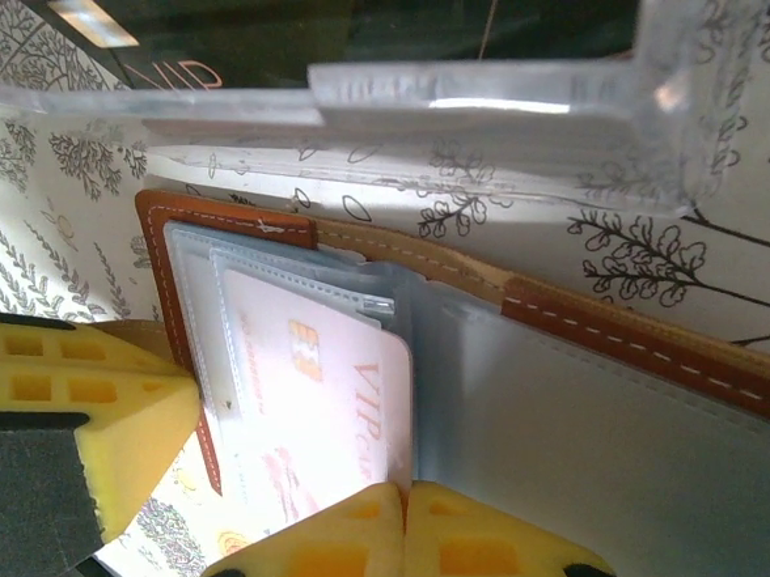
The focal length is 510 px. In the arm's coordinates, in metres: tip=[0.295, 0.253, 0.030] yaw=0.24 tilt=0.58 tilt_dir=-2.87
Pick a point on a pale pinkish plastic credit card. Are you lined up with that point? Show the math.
Pale pinkish plastic credit card: at (321, 393)
Where the gripper would land: (445, 456)
Gap right in the picture ≈ -0.025 m
Gap up in the picture ≈ 0.013 m
Picture right, in the arm's axes = (cos(yaw), sin(yaw)) = (cos(0.24), sin(0.24)) = (0.971, 0.238)
Picture up, in the arm's axes = (-sin(yaw), cos(yaw)) = (-0.238, 0.971)
Move = gap right * picture right + gap up * picture up = -0.025 * (0.971, 0.238) + 0.013 * (-0.238, 0.971) = (-0.027, 0.007) m
Goal = tip + move = (0.295, 0.253) + (-0.027, 0.007) = (0.268, 0.260) m
Length of the move = sqrt((-0.027)^2 + 0.007^2) = 0.028 m
Lined up (within 0.02 m)? 0.028 >= 0.02, so no
